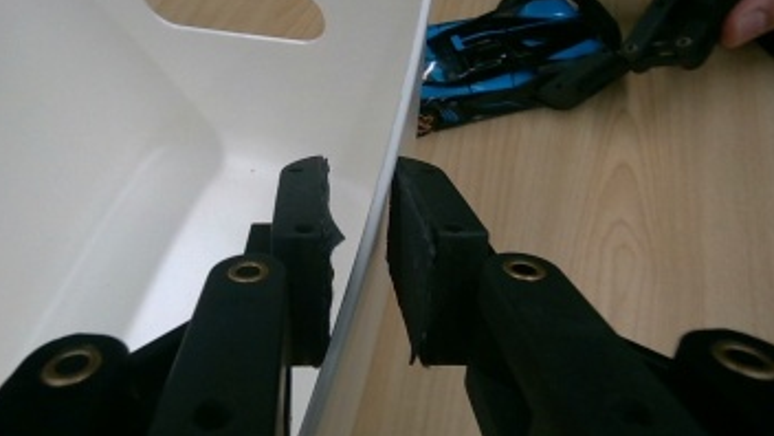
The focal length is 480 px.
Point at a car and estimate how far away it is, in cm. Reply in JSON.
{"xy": [495, 53], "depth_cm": 26.8}
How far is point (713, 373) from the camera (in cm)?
6.1
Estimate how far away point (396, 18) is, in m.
0.190
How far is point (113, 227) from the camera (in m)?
0.259
